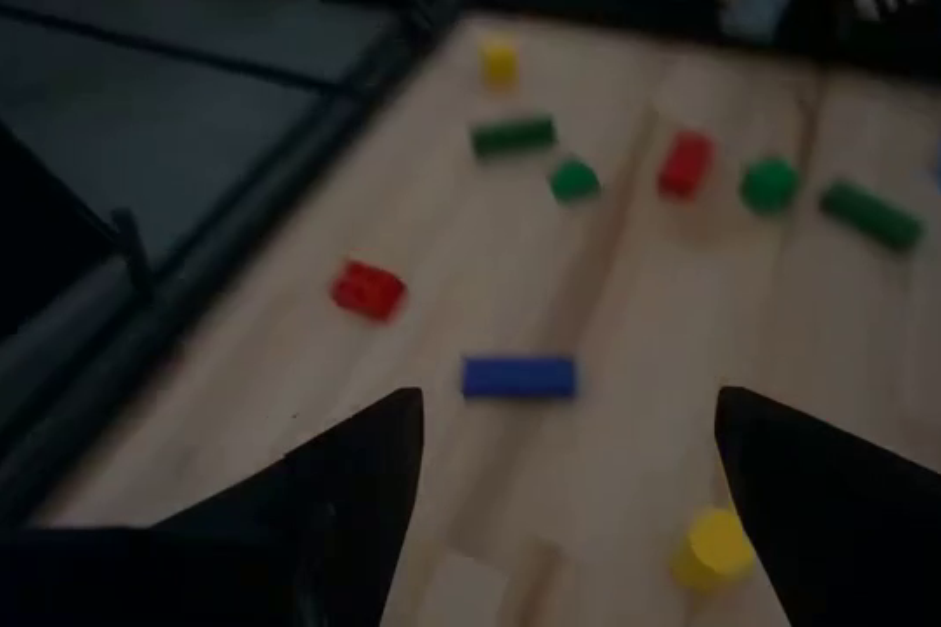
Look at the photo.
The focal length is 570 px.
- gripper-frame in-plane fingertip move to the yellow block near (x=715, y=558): 0.079 m to the right; 0.138 m down
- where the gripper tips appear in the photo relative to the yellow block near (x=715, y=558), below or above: above
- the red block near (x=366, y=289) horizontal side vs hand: left
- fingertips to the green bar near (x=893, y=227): 0.416 m
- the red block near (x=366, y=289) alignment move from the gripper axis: 0.125 m to the left; 0.065 m down
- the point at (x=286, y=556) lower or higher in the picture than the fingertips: lower
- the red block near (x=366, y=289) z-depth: 0.411 m
